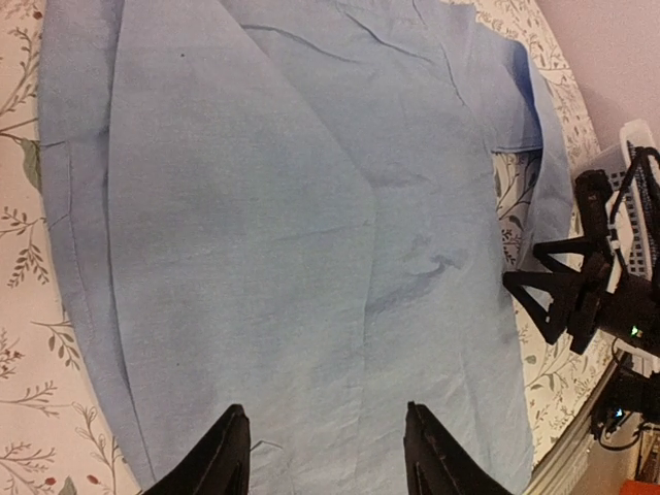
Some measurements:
I need the approach-axis distance from the fingertips to the blue cloth near (269, 191). [cm] A rough figure will do. Don't use digits. -> fourteen centimetres
Operator question: how far should I jog the arm left/right and up/down to center on the blue cloth near (269, 191)? [cm] A rough figure will do. Don't use digits. -> left: four centimetres / up: three centimetres
